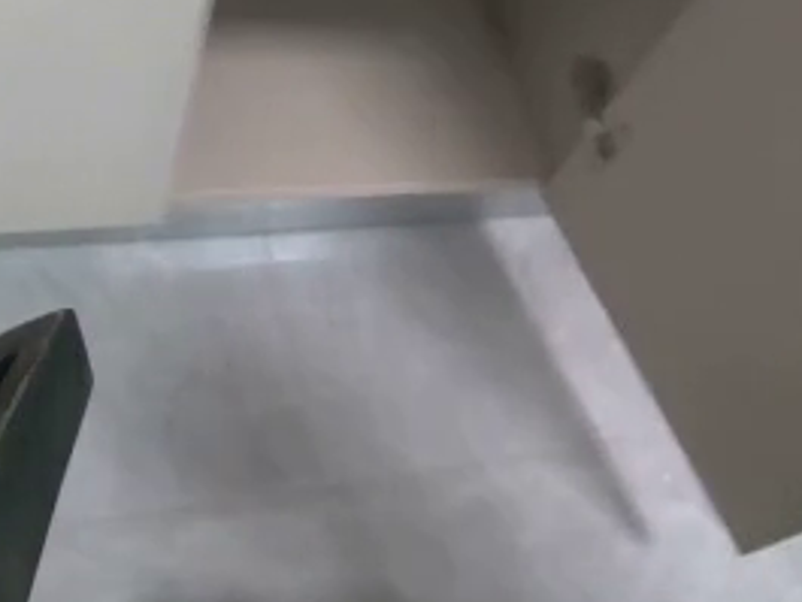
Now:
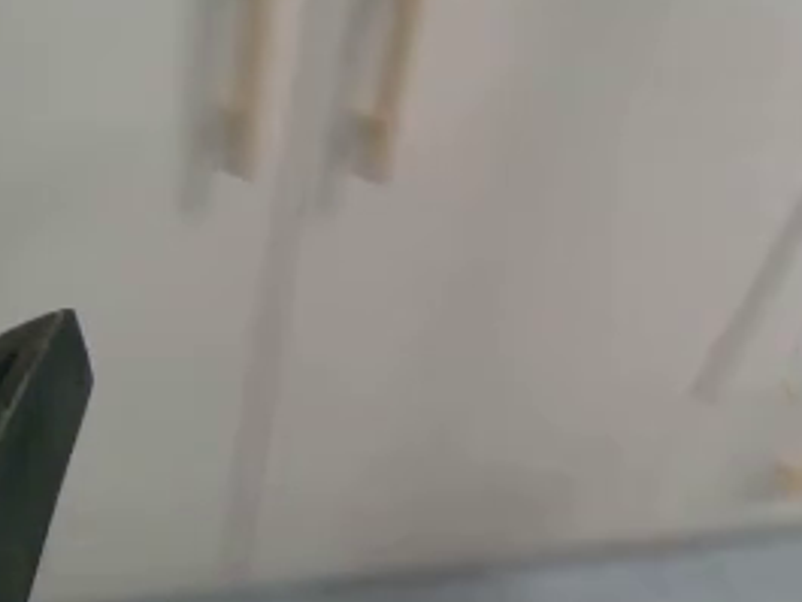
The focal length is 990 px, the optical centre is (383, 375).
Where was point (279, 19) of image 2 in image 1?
out of view
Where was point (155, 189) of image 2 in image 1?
out of view
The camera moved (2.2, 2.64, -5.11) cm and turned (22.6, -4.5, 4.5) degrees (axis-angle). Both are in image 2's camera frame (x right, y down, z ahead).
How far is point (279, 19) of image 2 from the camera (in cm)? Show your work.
In image 1: out of view, so can't triangulate
Estimated depth ≈ 52.3 cm
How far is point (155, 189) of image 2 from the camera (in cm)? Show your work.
In image 1: out of view, so can't triangulate
Estimated depth ≈ 57.3 cm
